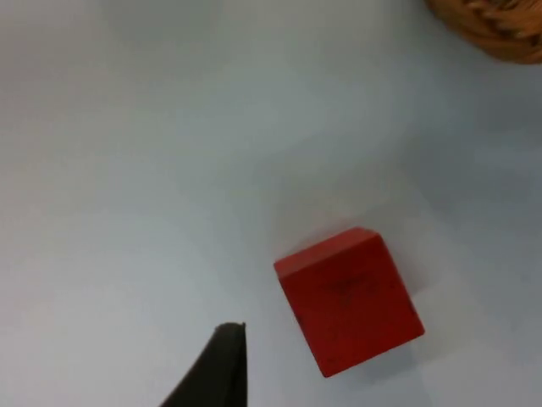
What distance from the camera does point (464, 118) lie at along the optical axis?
0.268 meters

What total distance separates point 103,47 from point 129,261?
0.350 feet

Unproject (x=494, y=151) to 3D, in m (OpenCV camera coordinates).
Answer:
(0.116, -0.035, 0.269)

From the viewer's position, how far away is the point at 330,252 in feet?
0.739

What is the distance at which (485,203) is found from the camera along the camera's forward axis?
269mm

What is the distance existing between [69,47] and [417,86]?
175 mm

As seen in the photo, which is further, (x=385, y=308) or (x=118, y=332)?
(x=118, y=332)

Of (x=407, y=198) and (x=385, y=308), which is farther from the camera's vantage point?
(x=407, y=198)

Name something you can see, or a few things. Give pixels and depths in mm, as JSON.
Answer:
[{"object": "red wooden cube", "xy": [349, 298], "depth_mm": 220}]

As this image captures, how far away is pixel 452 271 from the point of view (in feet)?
0.883

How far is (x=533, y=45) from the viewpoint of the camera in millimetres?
207

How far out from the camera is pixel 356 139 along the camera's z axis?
265 mm

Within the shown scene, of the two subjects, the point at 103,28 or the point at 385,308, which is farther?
the point at 103,28

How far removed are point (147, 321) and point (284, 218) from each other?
8.7cm

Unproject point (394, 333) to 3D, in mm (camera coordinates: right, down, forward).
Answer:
(53, 49, 221)

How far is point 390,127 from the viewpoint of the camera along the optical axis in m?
0.266

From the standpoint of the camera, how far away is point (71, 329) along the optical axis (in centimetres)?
26.0

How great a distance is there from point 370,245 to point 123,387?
0.145 meters
